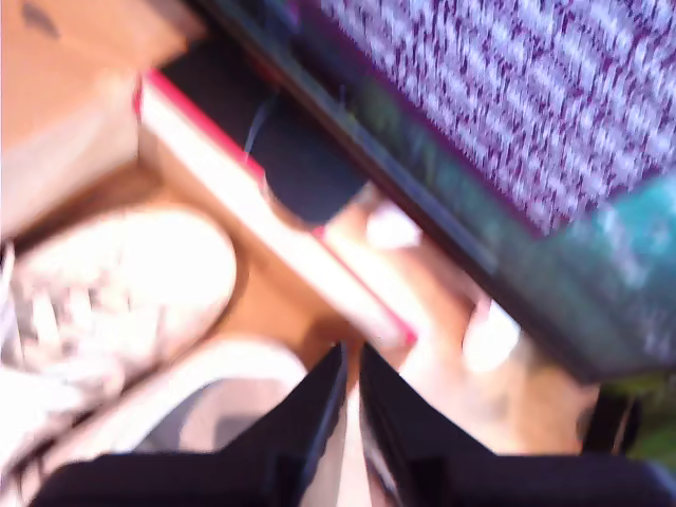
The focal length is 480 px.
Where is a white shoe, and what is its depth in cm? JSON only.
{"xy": [116, 295], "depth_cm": 28.3}
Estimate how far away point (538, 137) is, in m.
0.212
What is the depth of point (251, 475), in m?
0.054
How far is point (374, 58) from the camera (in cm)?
23.2
